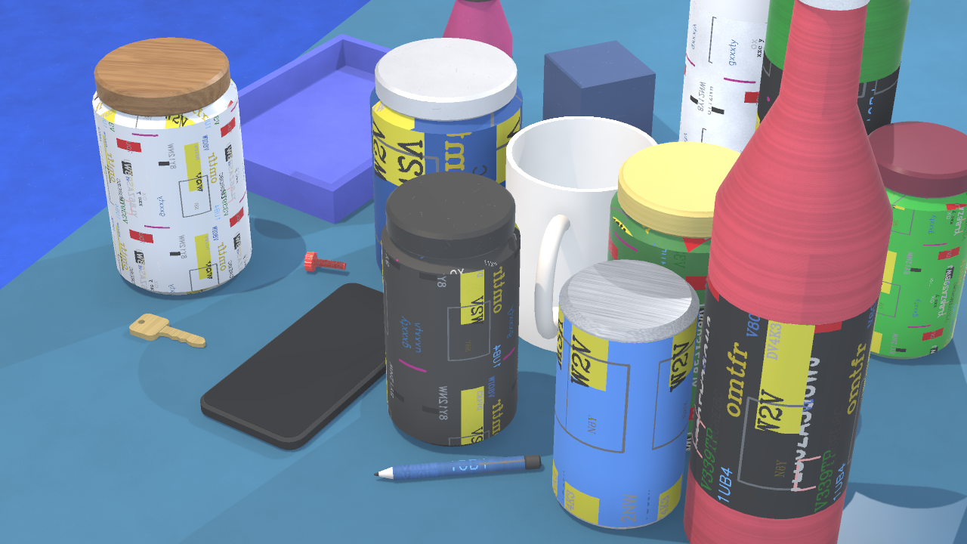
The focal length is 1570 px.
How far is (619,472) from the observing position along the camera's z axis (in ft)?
2.473

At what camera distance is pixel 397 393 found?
0.822 metres

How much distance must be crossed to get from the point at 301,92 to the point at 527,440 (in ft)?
1.413

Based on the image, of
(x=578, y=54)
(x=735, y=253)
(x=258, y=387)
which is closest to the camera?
(x=735, y=253)

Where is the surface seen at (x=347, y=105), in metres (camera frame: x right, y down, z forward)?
(-0.099, -0.122, 1.151)

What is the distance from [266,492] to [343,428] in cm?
6.3

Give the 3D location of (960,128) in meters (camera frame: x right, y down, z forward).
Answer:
(0.344, -0.104, 1.132)

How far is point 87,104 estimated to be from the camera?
2563 millimetres

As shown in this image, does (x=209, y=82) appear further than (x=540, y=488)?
Yes

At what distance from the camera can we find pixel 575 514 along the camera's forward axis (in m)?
0.780

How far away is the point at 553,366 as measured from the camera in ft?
2.924

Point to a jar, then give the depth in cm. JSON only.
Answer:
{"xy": [451, 307], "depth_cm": 77.5}

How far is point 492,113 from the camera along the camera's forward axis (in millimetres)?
891

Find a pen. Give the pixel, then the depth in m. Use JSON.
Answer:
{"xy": [461, 468], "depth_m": 0.808}

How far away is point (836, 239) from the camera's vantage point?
0.647 metres

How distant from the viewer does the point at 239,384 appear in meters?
0.862

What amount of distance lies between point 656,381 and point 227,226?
1.058 ft

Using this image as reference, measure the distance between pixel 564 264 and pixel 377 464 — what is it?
0.501ft

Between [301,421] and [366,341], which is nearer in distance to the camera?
[301,421]
